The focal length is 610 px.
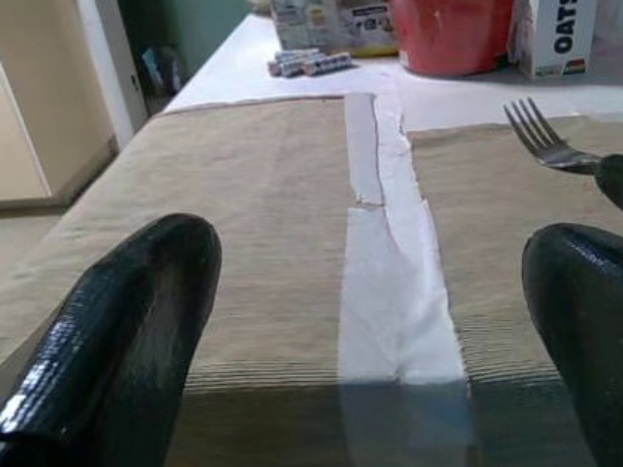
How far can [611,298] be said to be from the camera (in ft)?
0.25

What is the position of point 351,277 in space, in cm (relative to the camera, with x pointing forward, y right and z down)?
(27.5, 1.9, 2.0)

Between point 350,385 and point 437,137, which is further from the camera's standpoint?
point 437,137

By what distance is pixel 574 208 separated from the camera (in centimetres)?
29.7

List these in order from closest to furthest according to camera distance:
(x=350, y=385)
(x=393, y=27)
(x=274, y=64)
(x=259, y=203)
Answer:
1. (x=350, y=385)
2. (x=259, y=203)
3. (x=393, y=27)
4. (x=274, y=64)

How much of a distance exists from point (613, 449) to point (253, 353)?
173mm

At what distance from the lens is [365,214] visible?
0.32m

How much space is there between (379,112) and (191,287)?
379 millimetres

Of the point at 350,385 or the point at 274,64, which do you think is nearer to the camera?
the point at 350,385

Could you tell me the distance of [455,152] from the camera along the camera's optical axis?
0.37m

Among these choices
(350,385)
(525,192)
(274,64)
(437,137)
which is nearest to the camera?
(350,385)

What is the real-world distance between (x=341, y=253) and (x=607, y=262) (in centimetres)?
21.4

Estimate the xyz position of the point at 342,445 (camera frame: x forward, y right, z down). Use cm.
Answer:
(23.9, 1.3, 8.2)

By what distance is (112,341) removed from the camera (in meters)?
0.07

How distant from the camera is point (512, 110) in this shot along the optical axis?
41.6 cm

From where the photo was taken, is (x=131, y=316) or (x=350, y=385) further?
(x=350, y=385)

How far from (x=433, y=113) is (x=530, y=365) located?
261 mm

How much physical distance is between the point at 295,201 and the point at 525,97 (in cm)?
21.3

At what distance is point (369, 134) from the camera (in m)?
0.42

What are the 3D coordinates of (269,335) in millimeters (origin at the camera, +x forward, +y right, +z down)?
(248, -17, 41)

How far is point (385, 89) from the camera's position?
496 mm

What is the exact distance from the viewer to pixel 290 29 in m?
0.60

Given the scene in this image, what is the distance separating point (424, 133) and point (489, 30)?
0.439 ft
